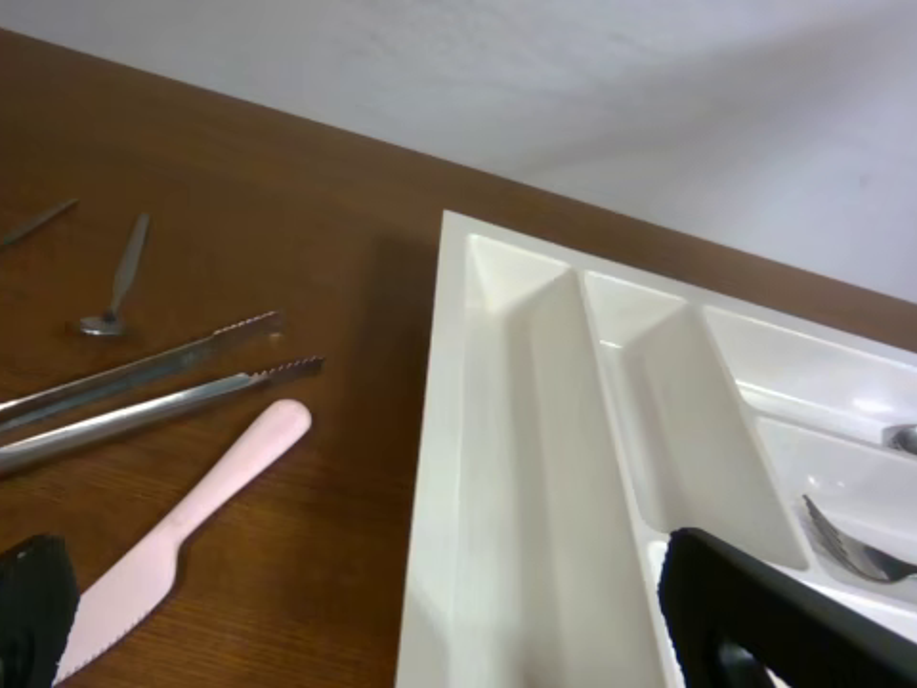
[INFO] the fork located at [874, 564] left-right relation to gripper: Right.
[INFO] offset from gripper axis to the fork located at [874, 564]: Right 27 cm; down 18 cm.
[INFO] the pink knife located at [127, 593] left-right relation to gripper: Left.
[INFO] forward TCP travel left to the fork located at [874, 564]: 17 cm.
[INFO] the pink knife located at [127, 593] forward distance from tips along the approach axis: 9 cm.
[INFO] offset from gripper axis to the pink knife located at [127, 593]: Left 9 cm; down 11 cm.
